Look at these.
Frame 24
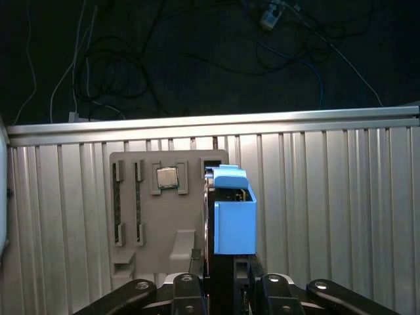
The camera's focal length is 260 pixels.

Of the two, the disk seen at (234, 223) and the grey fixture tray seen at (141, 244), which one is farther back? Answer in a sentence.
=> Of the disk seen at (234, 223) and the grey fixture tray seen at (141, 244), the more distant from the viewpoint is the grey fixture tray.
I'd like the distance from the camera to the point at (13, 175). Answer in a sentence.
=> The camera sees the point at (13, 175) at a depth of 45.8 centimeters.
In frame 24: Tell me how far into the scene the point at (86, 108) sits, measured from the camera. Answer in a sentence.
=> The point at (86, 108) appears at a camera distance of 128.2 centimeters.
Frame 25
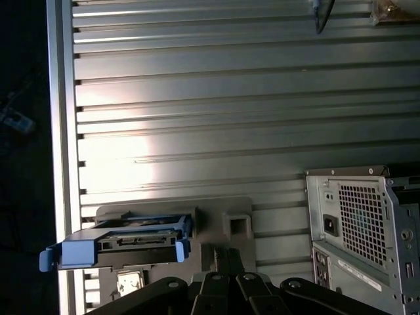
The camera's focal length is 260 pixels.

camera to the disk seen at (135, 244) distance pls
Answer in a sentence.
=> The estimated depth of the disk seen at (135, 244) from the camera is 21.5 centimeters.
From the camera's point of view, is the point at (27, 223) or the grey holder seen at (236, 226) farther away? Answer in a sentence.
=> As for the grey holder seen at (236, 226) and the point at (27, 223), the farther away is the point at (27, 223).
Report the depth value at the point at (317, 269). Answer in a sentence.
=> By my estimate, the point at (317, 269) is 35.2 centimeters from the camera.
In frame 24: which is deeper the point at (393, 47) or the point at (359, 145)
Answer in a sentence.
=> Comparing the point at (359, 145) and the point at (393, 47), the more distant object is the point at (393, 47).
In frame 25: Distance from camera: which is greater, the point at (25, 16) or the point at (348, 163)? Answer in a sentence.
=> Looking at the point at (25, 16) and the point at (348, 163), the one further back is the point at (25, 16).
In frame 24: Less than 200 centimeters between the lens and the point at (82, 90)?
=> Yes
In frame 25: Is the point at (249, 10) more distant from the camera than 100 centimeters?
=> No
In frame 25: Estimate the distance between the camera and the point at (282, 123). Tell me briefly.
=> The scene depth at the point at (282, 123) is 38.1 centimeters.
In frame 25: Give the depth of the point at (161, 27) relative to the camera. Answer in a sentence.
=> The picture puts the point at (161, 27) at a depth of 38.5 centimeters.
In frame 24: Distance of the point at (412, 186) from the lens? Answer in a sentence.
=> The distance from the camera to the point at (412, 186) is 48.1 centimeters.
